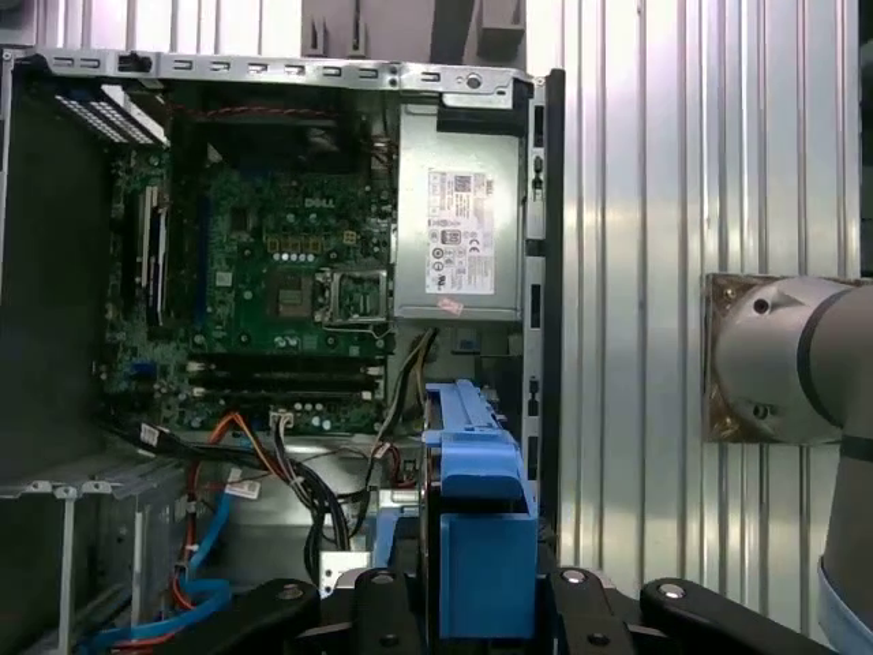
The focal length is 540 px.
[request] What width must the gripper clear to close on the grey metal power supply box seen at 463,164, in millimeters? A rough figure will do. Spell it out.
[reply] seventy-eight millimetres
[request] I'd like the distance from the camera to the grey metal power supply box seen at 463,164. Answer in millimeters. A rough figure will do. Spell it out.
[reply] three hundred forty-two millimetres
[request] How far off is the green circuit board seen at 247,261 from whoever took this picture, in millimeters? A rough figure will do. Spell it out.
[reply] four hundred seventy-three millimetres
